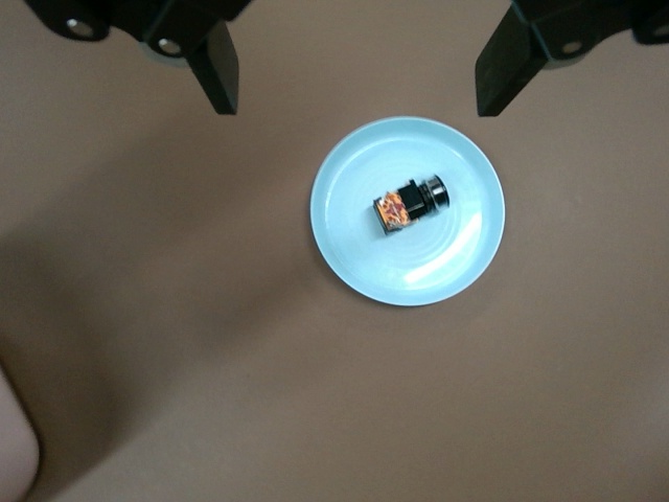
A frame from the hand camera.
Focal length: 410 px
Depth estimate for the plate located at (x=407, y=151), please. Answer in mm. 412
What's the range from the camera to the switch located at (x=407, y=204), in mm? 377
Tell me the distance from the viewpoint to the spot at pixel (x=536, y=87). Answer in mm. 420
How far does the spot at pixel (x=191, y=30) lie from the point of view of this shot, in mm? 99
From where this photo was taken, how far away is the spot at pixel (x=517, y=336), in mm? 385
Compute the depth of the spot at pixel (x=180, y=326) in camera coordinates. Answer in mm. 404
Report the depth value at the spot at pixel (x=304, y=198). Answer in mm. 417
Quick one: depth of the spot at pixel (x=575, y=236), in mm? 395
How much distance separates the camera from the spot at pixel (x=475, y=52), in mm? 429
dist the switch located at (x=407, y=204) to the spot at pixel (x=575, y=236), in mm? 173
